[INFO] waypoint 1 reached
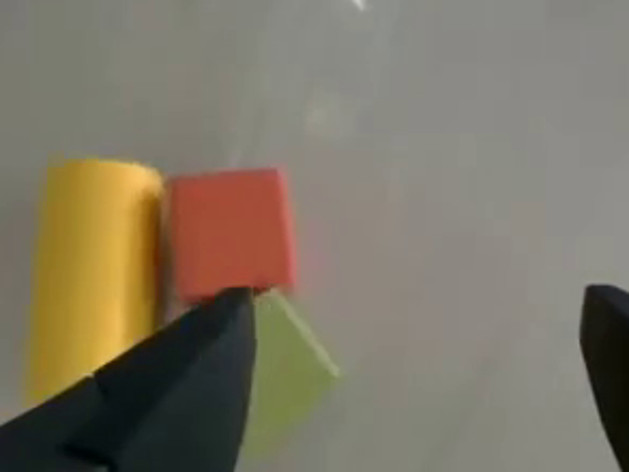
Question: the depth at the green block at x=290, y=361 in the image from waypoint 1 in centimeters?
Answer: 16 cm.

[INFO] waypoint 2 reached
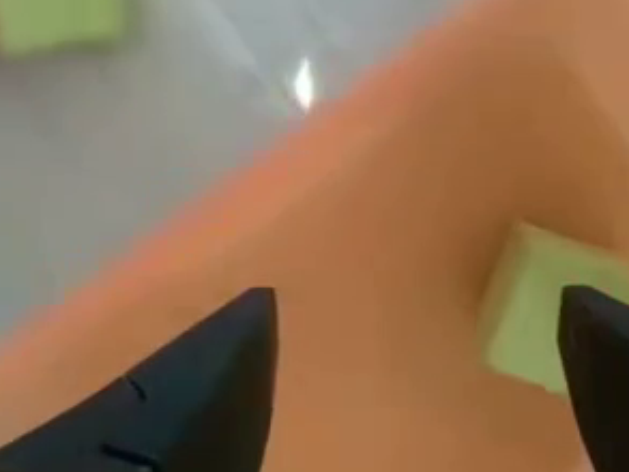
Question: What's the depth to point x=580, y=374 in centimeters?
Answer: 10 cm.

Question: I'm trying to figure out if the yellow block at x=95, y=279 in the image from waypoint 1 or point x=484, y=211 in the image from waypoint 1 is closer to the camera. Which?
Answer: The yellow block at x=95, y=279 in the image from waypoint 1.

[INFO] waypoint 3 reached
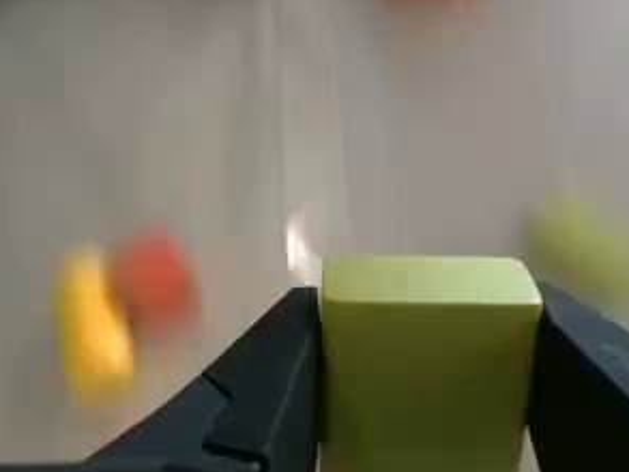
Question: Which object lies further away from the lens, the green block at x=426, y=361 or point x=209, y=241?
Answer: Point x=209, y=241.

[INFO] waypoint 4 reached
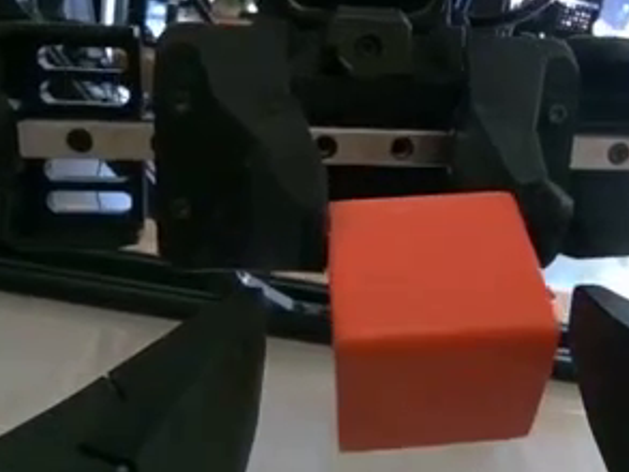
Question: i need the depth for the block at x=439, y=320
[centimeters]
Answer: 9 cm.

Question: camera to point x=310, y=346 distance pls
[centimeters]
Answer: 56 cm.

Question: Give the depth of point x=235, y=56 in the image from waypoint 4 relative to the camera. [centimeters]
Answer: 15 cm.

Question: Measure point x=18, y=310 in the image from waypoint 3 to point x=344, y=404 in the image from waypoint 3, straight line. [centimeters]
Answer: 32 cm.

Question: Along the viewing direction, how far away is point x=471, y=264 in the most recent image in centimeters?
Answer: 10 cm.

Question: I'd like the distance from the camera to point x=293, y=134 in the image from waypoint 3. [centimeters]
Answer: 42 cm.

